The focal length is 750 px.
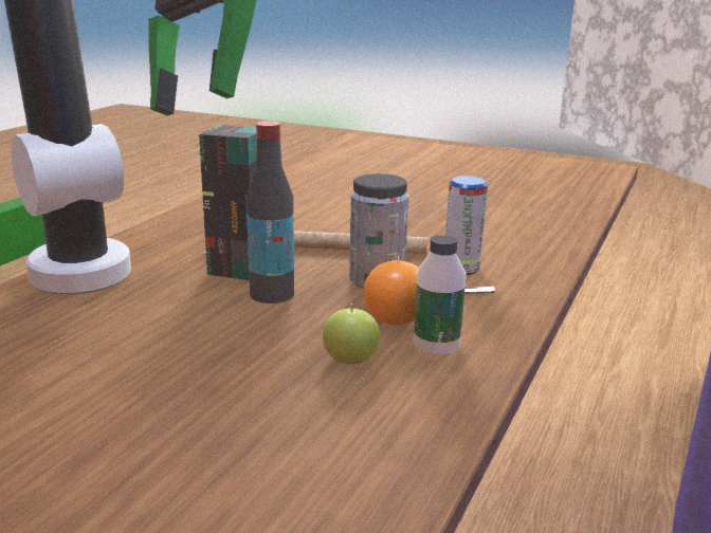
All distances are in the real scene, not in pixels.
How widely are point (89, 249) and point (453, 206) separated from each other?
0.503 metres

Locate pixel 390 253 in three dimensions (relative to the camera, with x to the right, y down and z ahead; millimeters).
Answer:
(47, -18, 1002)

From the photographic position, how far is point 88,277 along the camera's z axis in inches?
38.82

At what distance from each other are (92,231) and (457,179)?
0.507 m

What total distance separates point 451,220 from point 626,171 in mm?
735

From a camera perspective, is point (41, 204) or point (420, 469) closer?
point (420, 469)

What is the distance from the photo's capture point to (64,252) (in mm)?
995

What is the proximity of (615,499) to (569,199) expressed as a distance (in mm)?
897

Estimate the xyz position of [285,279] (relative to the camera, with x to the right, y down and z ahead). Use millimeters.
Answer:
(-92, 17, 974)

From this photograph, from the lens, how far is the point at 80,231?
990 mm

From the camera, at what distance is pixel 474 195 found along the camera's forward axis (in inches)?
40.69

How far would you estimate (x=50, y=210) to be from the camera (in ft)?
3.179

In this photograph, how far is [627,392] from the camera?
2394 mm

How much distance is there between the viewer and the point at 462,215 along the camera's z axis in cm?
104.5

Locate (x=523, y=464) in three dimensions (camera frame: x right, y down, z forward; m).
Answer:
(0.450, 0.533, 2.039)

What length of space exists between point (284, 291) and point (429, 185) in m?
0.611

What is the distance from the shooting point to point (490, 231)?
126.1 centimetres

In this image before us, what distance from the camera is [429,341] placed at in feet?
2.824

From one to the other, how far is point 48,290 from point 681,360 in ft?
7.324

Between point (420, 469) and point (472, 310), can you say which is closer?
point (420, 469)
